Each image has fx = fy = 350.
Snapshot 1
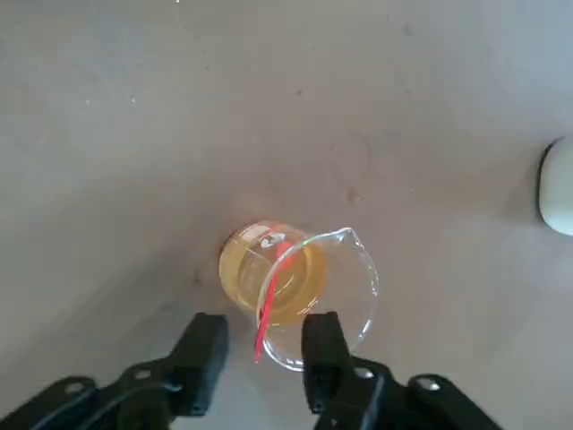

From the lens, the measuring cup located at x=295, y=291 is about 25.1 centimeters away.
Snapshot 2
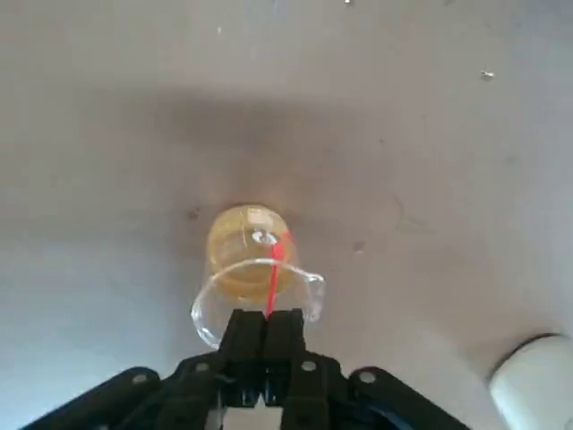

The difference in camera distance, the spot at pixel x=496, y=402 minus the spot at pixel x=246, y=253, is 21.0 centimeters.
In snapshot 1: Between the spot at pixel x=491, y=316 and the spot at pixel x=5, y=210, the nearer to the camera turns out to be the spot at pixel x=5, y=210.
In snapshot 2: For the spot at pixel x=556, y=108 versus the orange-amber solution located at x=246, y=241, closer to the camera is the orange-amber solution located at x=246, y=241.
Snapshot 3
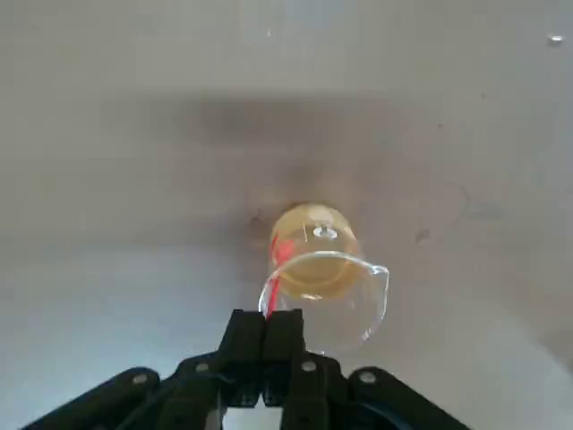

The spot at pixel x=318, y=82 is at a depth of 24.7 centimeters.
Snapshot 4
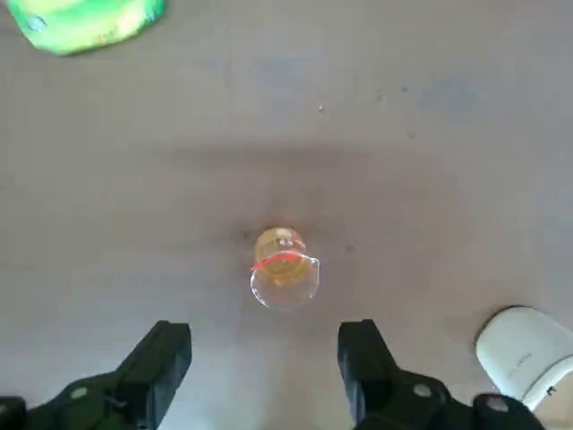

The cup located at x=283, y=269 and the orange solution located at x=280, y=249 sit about 6.8 centimeters from each other.
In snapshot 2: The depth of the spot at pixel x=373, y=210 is 30.5 centimeters.
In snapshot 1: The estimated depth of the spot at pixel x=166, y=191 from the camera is 23.7 centimeters.
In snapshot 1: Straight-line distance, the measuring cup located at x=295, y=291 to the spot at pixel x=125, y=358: 12.8 centimeters.
